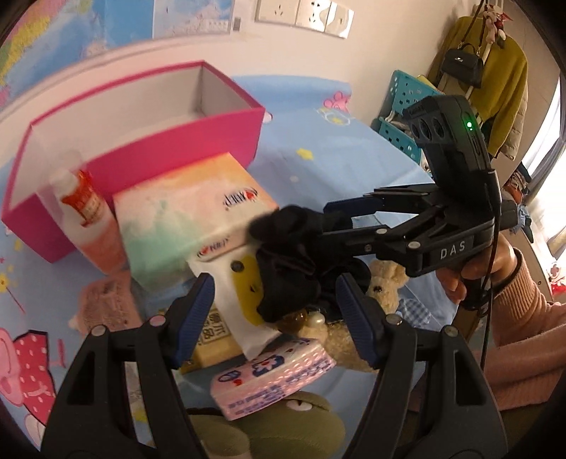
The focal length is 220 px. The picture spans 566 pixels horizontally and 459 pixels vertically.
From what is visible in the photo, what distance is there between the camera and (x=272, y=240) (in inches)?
5.99

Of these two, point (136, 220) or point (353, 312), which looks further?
point (136, 220)

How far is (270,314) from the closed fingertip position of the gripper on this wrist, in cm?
2.4

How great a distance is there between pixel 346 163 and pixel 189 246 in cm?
27.3

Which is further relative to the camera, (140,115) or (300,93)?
(300,93)

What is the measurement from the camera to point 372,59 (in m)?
0.465

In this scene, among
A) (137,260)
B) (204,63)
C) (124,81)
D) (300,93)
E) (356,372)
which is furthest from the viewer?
(300,93)

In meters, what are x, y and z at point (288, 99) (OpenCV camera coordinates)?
(0.030, -0.265, 0.412)

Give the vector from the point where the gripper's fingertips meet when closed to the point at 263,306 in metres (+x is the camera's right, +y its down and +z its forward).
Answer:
(-0.006, 0.019, 0.002)

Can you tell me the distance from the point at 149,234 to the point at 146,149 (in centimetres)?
7.1

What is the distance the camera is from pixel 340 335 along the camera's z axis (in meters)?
0.136

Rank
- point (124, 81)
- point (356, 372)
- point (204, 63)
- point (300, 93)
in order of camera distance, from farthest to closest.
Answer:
point (300, 93) > point (204, 63) > point (124, 81) > point (356, 372)

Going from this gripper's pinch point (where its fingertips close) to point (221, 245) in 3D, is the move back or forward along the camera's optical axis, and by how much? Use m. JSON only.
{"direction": "forward", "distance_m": 0.031}

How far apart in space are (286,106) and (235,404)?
482mm

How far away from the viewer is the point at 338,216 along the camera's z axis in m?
0.165

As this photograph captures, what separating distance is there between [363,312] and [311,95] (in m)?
0.499

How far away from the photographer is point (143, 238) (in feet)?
0.433

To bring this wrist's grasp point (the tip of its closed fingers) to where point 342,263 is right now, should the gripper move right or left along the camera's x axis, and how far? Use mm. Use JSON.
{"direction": "right", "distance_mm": 46}

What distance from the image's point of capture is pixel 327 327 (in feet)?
0.450

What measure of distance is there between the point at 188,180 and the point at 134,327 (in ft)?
0.417

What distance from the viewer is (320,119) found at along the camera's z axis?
0.404 m

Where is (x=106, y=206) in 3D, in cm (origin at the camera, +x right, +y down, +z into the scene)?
(-12.9, -1.2, 13.1)

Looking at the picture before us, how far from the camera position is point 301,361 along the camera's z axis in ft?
0.354

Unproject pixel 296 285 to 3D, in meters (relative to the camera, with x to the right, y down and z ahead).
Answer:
(0.014, 0.039, 0.130)

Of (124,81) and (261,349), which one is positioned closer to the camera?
(261,349)

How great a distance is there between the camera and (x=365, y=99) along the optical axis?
60.7 cm

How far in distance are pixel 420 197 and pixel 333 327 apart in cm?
12.9
